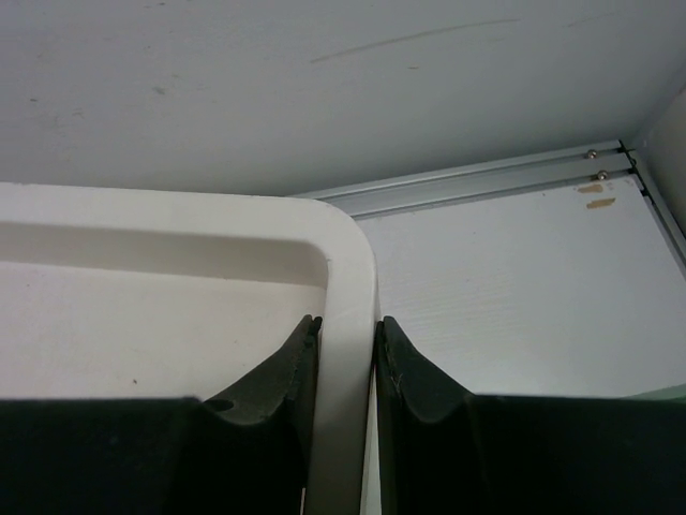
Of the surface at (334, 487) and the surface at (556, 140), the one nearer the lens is the surface at (334, 487).
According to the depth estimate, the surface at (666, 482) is 1.2 inches from the camera.
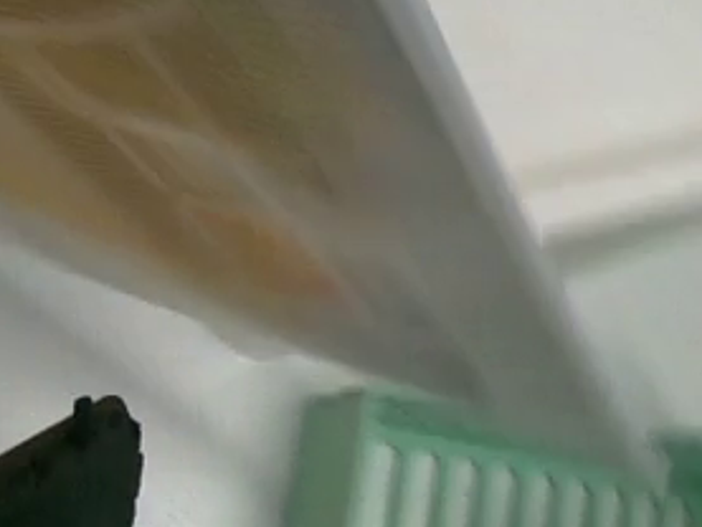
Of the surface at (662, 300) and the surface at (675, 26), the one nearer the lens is the surface at (675, 26).
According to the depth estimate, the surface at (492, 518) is 20.6 inches from the camera.
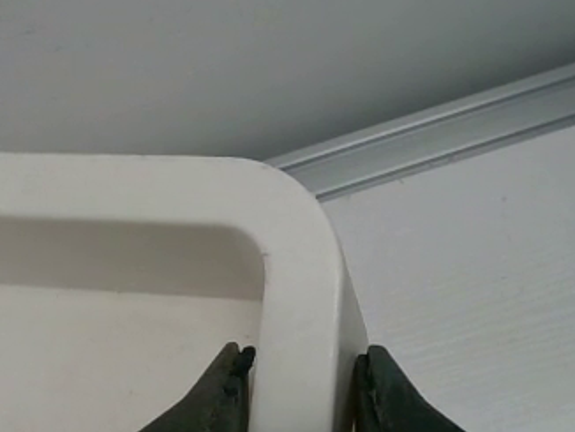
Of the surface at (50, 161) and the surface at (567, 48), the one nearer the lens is the surface at (50, 161).
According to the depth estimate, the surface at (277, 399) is 4.7 inches from the camera.
